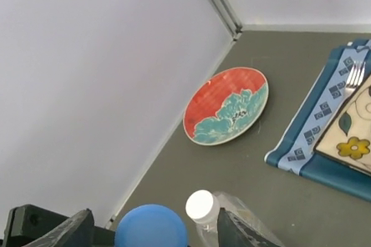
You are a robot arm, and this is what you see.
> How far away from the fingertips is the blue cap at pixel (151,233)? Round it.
About 1 centimetre from the blue cap at pixel (151,233).
